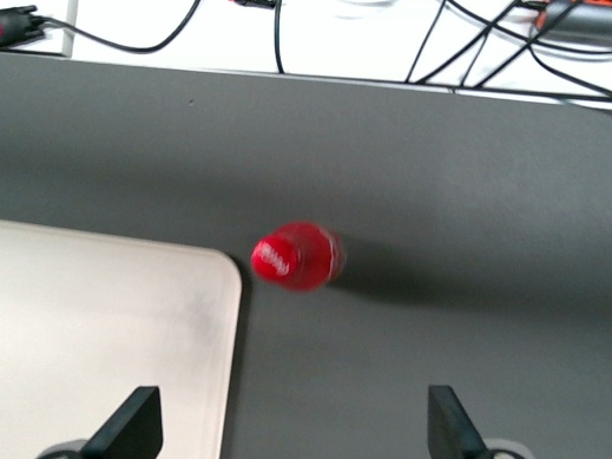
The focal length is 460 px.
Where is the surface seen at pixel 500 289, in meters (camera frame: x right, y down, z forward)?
(0.179, 0.055, 0.411)

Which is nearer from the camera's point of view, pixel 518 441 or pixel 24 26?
pixel 518 441

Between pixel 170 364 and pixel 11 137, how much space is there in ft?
0.98

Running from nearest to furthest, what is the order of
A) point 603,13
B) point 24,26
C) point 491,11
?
point 603,13 < point 491,11 < point 24,26

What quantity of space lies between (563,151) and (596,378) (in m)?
0.21

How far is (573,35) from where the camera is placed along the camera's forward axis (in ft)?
1.34

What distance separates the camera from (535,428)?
1.312 ft

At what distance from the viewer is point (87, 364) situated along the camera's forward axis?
0.47m

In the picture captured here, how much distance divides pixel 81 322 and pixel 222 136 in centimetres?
24.0

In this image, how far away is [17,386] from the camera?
1.563 feet

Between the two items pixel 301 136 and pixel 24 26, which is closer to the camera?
pixel 301 136

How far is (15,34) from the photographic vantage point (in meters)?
0.50

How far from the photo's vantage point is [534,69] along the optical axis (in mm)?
419

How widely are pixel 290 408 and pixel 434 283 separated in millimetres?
182

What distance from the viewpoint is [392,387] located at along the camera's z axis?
0.42m

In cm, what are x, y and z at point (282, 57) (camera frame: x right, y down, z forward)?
(-2.3, -17.3, 45.9)

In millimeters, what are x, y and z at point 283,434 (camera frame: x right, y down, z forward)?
(-22, 198, 433)

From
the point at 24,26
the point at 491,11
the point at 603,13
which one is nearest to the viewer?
the point at 603,13

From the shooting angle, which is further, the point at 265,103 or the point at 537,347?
the point at 265,103

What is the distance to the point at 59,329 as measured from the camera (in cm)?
47.3

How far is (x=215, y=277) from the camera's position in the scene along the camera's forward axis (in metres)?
0.45

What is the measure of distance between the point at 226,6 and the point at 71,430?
0.46 meters

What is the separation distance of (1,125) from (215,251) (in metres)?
0.28
